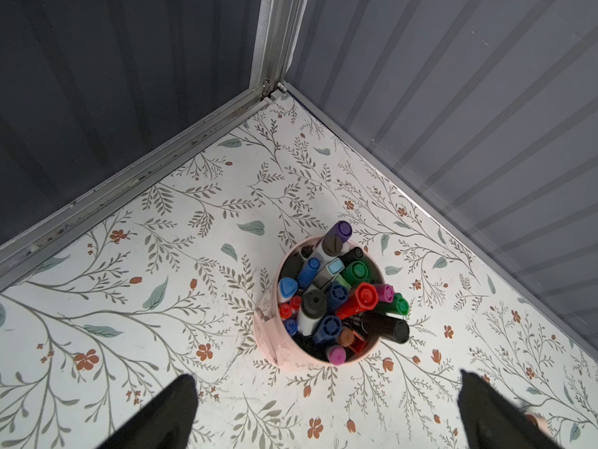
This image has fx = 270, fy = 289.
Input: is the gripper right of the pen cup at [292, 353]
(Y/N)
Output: Y
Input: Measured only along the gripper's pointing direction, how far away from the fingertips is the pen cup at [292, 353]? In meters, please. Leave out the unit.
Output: 0.074
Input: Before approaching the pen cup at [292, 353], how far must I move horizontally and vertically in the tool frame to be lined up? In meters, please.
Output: left by 0.024 and down by 0.071
